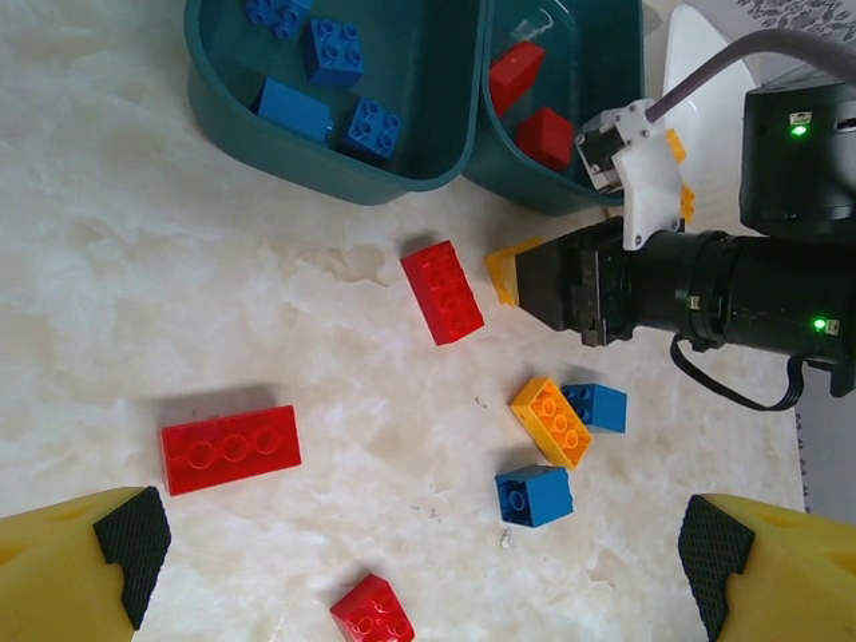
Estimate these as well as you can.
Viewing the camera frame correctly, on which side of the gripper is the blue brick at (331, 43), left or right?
left
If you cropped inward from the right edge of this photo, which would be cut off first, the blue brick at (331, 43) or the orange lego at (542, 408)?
the orange lego
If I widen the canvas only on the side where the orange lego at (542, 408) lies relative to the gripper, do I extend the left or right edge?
right
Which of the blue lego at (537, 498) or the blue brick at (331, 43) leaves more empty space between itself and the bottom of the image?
the blue brick
